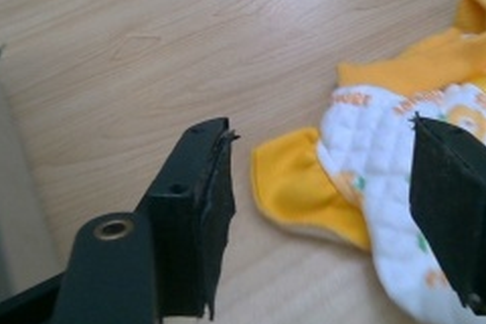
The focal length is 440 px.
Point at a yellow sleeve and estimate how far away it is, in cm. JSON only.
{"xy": [294, 183], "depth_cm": 19.8}
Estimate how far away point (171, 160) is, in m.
0.083
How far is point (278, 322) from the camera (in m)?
0.175
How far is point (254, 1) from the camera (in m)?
0.287
